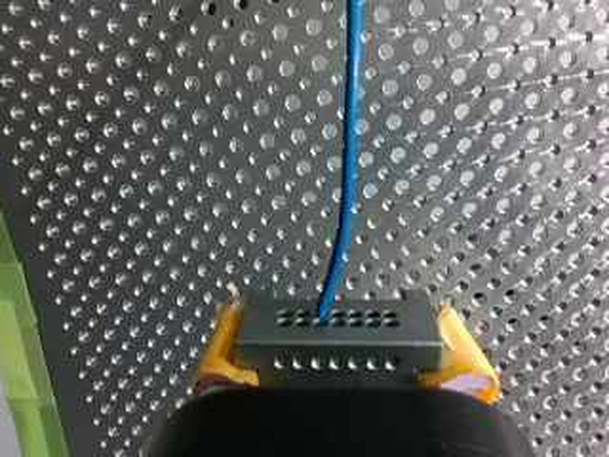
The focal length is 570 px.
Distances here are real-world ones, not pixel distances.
The distance from the spot at pixel 217,120 to the spot at pixel 136,299 is 6 inches.
Of the spot at pixel 217,120 and the spot at pixel 124,438, the lower depth value goes to the spot at pixel 217,120.
The Euclidean distance from the spot at pixel 86,82 to the spot at pixel 124,438 measures 10 inches.
